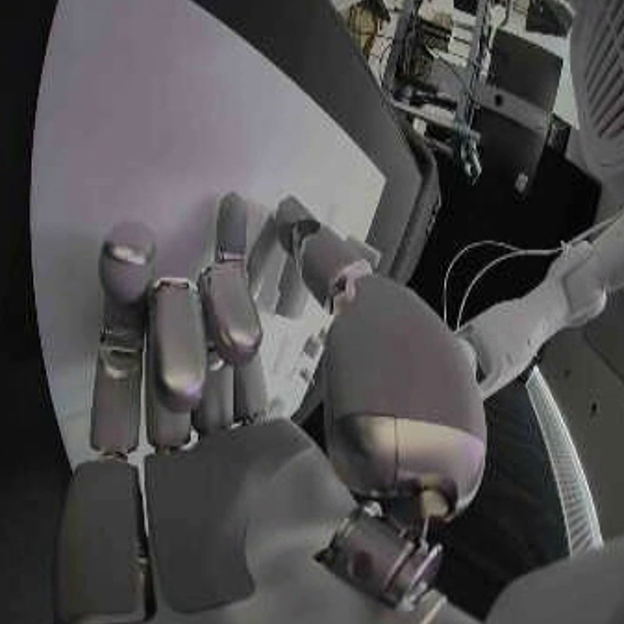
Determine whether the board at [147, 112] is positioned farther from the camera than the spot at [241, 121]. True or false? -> false
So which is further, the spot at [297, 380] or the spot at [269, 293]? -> Looks like the spot at [297, 380].
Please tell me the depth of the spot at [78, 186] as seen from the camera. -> Maybe 5.9 cm.
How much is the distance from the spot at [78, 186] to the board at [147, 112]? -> Around 3.6 cm.
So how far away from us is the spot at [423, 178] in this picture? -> That's 92.2 cm.
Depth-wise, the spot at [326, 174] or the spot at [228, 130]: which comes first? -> The spot at [228, 130], it seems.
